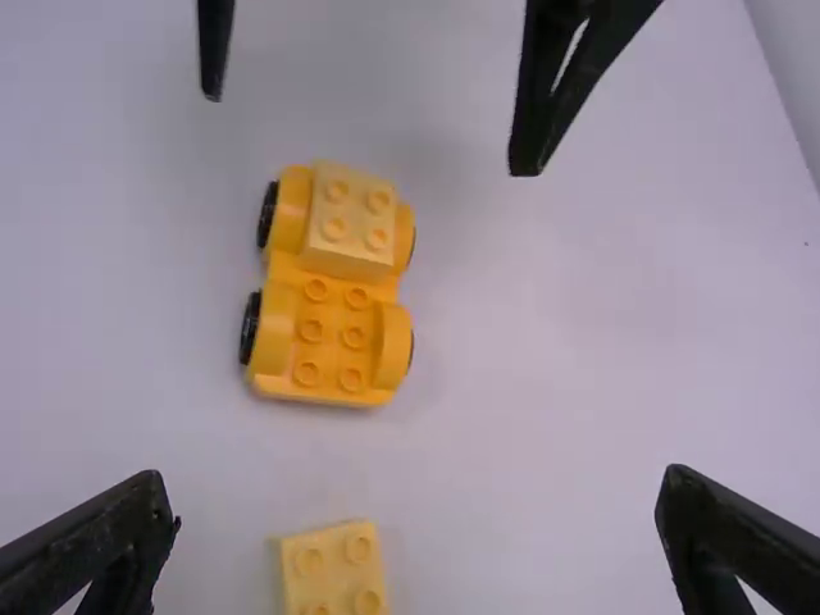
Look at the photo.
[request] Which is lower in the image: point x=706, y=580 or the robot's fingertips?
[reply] In the image, point x=706, y=580 appears lower than the robot's fingertips.
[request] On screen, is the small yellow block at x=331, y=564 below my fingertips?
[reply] Yes.
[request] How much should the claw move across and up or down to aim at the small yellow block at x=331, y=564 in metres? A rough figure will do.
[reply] I'd say 0.03 m to the left and 0.07 m down.
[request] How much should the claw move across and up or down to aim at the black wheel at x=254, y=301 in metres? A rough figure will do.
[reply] Move 0.06 m to the left and 0.00 m up.
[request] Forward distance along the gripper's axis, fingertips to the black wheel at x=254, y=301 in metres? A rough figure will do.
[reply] Looks like 0.09 m.
